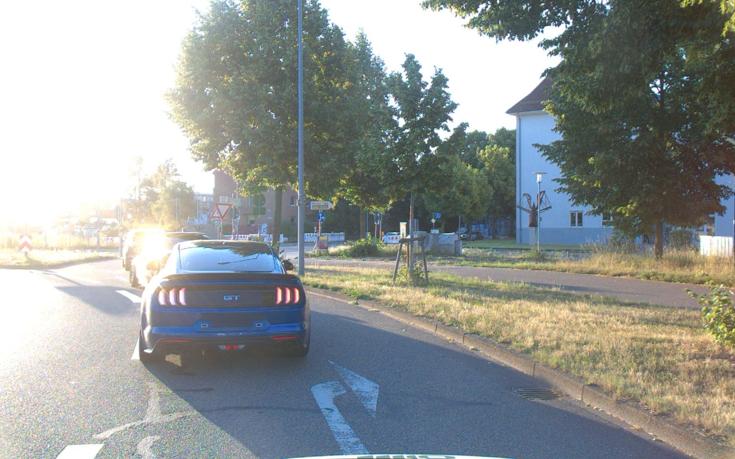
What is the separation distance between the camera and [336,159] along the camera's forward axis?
72.8 ft

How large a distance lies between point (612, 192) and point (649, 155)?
2590mm

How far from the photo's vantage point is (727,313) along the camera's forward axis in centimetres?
739

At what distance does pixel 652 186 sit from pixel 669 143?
1.90 meters

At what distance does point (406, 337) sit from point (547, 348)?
242cm

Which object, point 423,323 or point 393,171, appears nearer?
point 423,323

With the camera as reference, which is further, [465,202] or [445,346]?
[465,202]

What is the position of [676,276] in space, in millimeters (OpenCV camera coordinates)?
(8172, 1314, 16684)

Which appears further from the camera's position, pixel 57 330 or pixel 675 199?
pixel 675 199

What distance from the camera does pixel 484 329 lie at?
938 cm

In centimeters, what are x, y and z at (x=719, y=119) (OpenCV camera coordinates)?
(524, -154, 936)

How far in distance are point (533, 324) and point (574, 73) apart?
3678 mm

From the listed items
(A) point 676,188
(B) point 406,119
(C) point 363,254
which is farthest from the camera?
(C) point 363,254

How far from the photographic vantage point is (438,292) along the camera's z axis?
47.4 feet

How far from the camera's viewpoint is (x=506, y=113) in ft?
186

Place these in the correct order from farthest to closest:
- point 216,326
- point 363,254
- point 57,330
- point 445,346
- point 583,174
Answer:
point 363,254, point 583,174, point 57,330, point 445,346, point 216,326

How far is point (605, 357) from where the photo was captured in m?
7.03

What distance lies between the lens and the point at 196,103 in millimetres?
22009

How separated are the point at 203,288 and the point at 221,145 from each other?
1698 centimetres

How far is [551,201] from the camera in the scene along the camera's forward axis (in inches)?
2184

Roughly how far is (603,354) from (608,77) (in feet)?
12.4

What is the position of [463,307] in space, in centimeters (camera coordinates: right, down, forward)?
(182, 158, 1252)

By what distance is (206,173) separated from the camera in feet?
82.3
